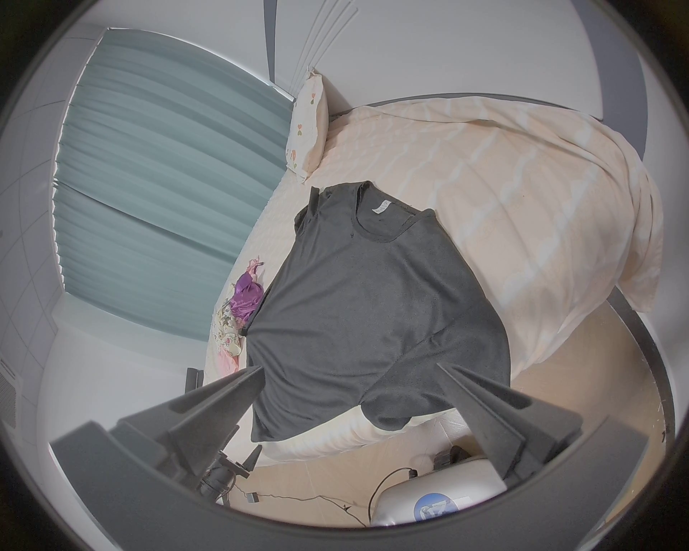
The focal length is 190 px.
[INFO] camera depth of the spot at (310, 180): 63.8 centimeters
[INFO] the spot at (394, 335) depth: 20.0 centimeters
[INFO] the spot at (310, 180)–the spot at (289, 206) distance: 15.3 centimeters
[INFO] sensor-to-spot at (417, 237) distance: 21.7 centimeters
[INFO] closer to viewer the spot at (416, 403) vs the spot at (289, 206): the spot at (416, 403)
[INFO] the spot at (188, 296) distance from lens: 186.6 centimeters
